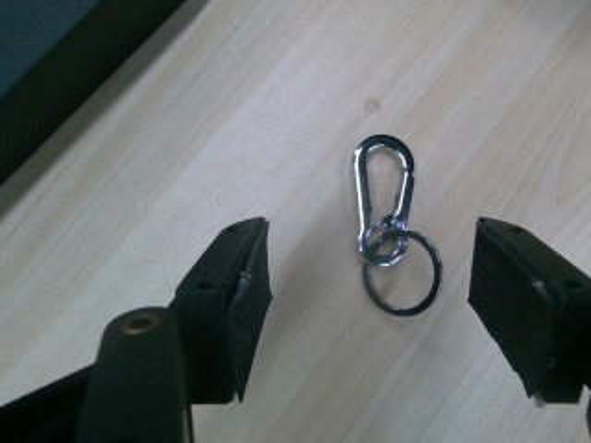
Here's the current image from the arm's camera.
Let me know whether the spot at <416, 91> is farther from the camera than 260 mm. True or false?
false
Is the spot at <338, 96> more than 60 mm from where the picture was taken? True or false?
true
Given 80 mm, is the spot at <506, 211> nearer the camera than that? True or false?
false
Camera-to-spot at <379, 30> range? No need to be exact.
Approximately 156 mm.
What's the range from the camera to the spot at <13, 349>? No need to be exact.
Somewhere near 144 mm.
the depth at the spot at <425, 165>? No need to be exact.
The depth is 151 mm.
